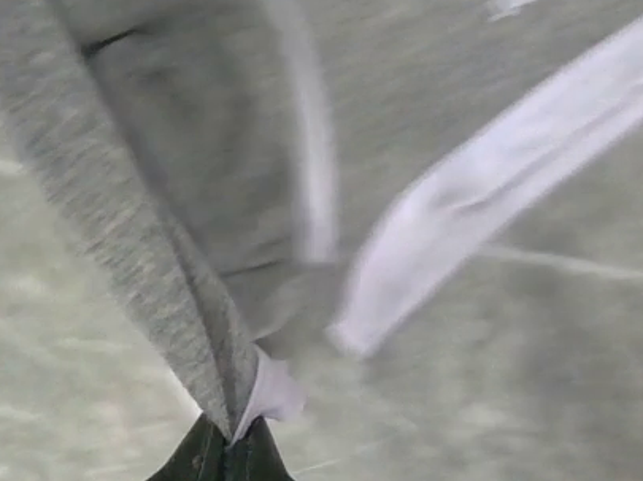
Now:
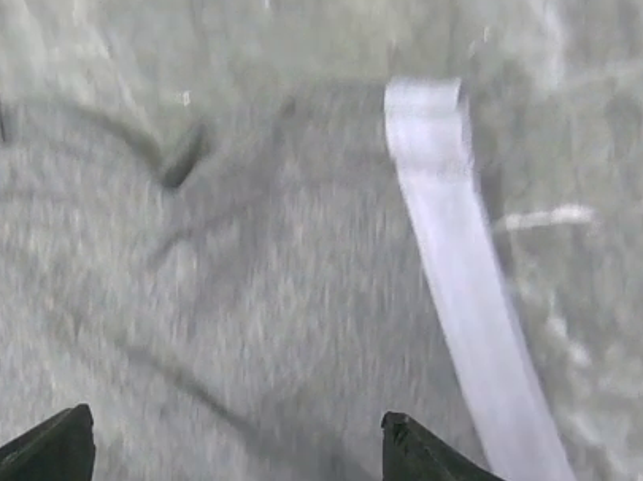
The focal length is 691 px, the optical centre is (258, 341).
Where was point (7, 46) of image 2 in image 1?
out of view
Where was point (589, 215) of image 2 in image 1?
out of view
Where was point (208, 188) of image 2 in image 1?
out of view
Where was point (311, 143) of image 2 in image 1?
out of view
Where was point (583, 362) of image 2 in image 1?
out of view
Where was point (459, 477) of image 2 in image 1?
on the gripper
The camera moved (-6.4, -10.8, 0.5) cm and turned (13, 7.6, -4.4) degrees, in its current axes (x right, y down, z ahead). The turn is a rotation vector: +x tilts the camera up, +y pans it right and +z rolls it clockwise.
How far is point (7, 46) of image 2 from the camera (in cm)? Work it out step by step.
In image 1: out of view, so can't triangulate
Depth by eye ≈ 20.1 cm
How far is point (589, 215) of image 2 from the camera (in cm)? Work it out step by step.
In image 1: out of view, so can't triangulate
Depth by eye ≈ 18.9 cm
